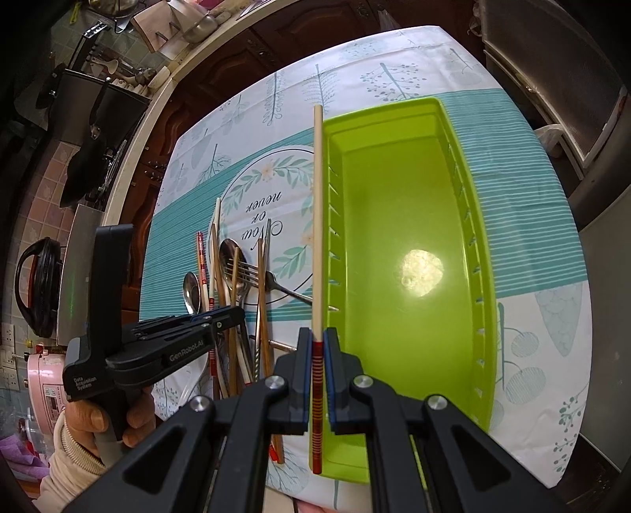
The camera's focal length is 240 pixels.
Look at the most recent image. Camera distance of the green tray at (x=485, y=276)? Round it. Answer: 12 cm.
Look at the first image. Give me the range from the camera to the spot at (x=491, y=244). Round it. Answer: 15 cm.
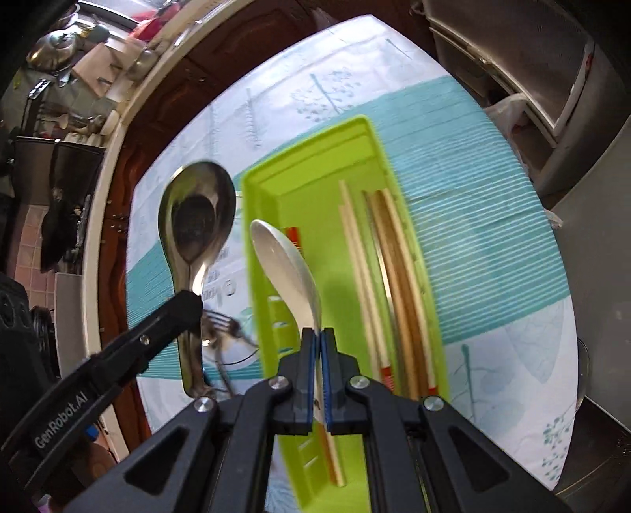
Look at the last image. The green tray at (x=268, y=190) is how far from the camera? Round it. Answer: 21 cm.
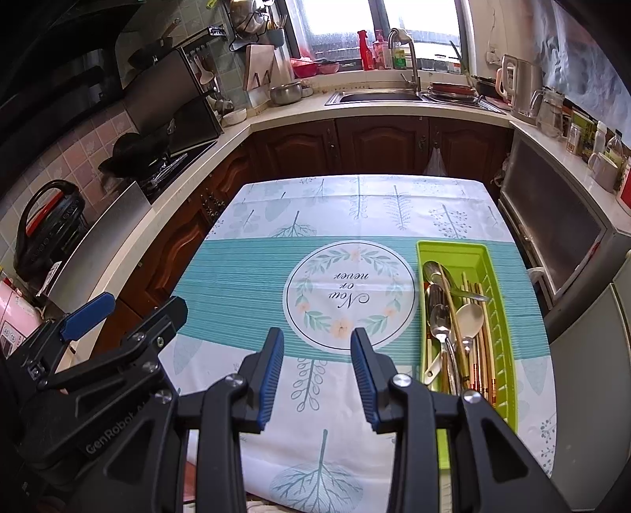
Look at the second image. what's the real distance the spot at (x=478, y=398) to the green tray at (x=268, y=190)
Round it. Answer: 24 cm.
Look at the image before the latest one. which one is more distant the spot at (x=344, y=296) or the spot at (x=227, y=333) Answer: The spot at (x=227, y=333).
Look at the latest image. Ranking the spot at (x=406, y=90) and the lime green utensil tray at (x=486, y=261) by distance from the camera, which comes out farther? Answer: The spot at (x=406, y=90).
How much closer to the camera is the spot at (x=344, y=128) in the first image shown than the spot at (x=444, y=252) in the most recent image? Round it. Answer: 13 cm.
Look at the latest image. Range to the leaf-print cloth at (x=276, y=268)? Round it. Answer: 41 cm.
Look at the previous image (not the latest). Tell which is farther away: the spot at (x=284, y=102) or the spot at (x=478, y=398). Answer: The spot at (x=284, y=102).
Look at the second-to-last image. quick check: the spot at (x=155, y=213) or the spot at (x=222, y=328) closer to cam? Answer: The spot at (x=222, y=328).
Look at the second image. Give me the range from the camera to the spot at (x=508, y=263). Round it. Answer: 13 cm.
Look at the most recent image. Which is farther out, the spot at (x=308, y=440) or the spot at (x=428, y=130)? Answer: The spot at (x=428, y=130).
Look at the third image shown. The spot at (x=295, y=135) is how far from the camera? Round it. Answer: 85 cm.
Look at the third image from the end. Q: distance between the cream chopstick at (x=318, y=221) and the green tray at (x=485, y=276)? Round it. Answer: 12 cm.
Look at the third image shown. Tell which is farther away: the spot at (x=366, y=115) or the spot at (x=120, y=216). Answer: The spot at (x=366, y=115).
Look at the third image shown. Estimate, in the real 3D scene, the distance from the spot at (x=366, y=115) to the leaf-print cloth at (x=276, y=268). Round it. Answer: 70 cm.
